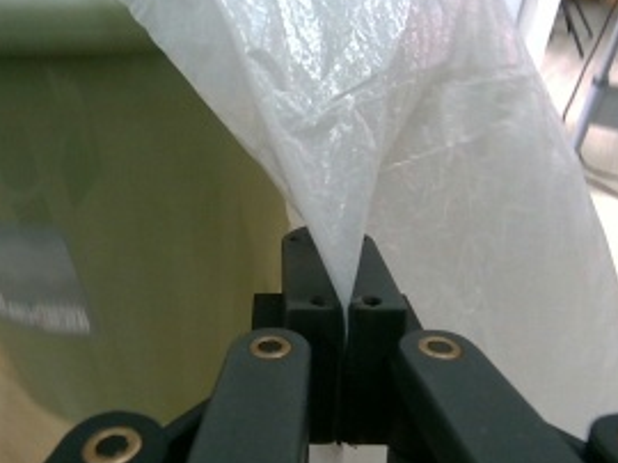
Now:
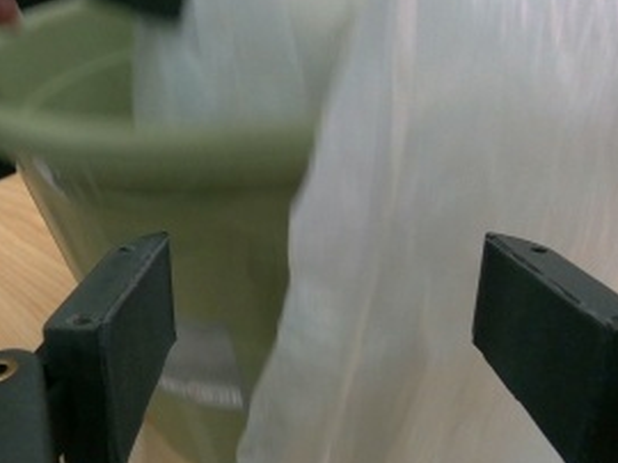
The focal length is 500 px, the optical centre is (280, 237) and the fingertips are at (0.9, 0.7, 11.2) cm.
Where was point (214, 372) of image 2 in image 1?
[58, 291]
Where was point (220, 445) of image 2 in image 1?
[78, 390]
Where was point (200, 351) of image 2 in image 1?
[40, 265]
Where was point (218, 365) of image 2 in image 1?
[61, 282]
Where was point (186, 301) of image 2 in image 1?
[12, 201]
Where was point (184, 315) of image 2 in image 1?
[9, 217]
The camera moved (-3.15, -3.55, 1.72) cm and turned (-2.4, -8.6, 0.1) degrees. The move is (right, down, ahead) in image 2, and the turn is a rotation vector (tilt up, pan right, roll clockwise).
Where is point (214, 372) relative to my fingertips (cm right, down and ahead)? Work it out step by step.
Same point in image 1: (58, 291)
Lens distortion: small
Corrected for the turn = (58, 291) rotated by (2.4, 8.6, -0.1) degrees = (144, 268)
Parallax in y = 268 − 372 = -104 px
Pixels from centre = 268 − 237 = 31 px
Depth = (focal length × move down − pixels from centre × move ahead) / parallax = (500 × (-3.55) − 31 × 1.72) / (-104) = (-1775 − 53.32) / (-104) = -1828.32 / (-104) = 17.6 cm
Right of the camera = (x − centre x) × depth / focal length = (214 − 280) × 17.6 / 500 = -2.3 cm
Down from the camera = (y − centre y) × depth / focal length = (372 − 237) × 17.6 / 500 = 4.8 cm
From the fingertips = (right, down, depth) − fingertips = (-2.3, 4.8, 17.6) − (0.9, 0.7, 11.2) = (-3.2, 4.1, 6.4) cm
Would the fingertips close on that exact spot? no
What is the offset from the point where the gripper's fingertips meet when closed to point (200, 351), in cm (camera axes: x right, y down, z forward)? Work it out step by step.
Same point in image 1: (40, 265)
Lens distortion: small
Corrected for the turn = (40, 265) rotated by (2.4, 8.6, -0.1) degrees = (127, 243)
Parallax in y = 243 − 351 = -108 px
Pixels from centre = 243 − 237 = 6 px
Depth = (focal length × move down − pixels from centre × move ahead) / parallax = (500 × (-3.55) − 6 × 1.72) / (-108) = (-1775 − 10.32) / (-108) = -1785.32 / (-108) = 16.5 cm
Right of the camera = (x − centre x) × depth / focal length = (200 − 280) × 16.5 / 500 = -2.6 cm
Down from the camera = (y − centre y) × depth / focal length = (351 − 237) × 16.5 / 500 = 3.8 cm
From the fingertips = (right, down, depth) − fingertips = (-2.6, 3.8, 16.5) − (0.9, 0.7, 11.2) = (-3.5, 3.1, 5.3) cm
Would the fingertips close on that exact spot? no
